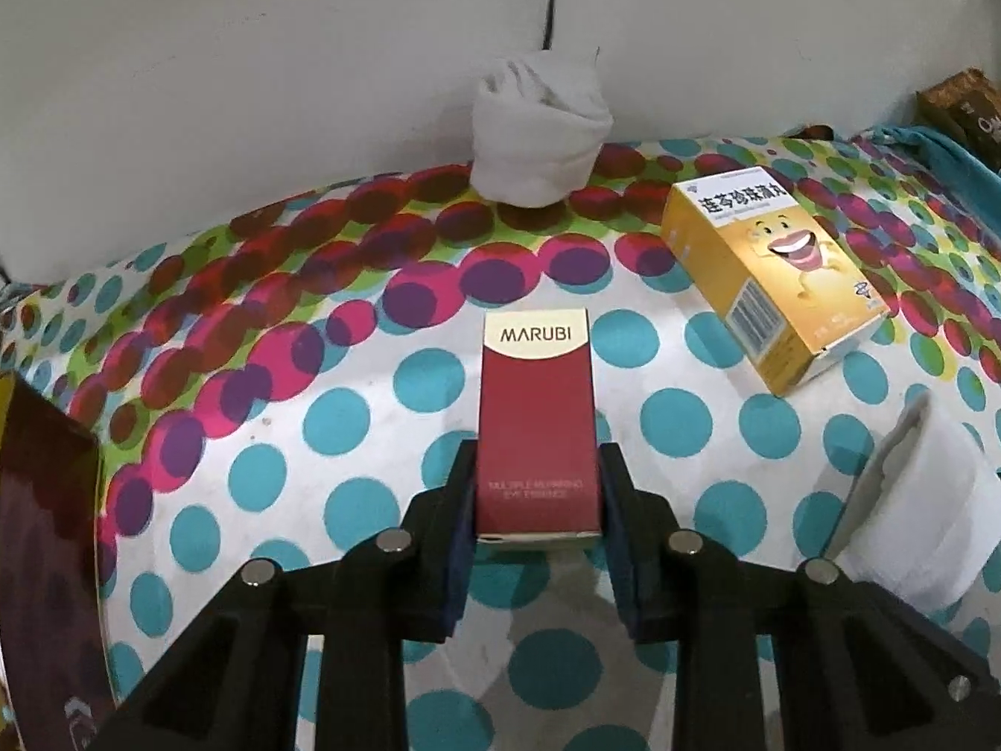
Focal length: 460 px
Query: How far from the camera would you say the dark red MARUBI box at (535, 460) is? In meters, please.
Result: It's roughly 0.103 meters from the lens.
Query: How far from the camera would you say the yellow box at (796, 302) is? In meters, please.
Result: It's roughly 0.133 meters from the lens.
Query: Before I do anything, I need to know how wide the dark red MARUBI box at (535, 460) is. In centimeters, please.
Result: Just about 2.8 centimeters.
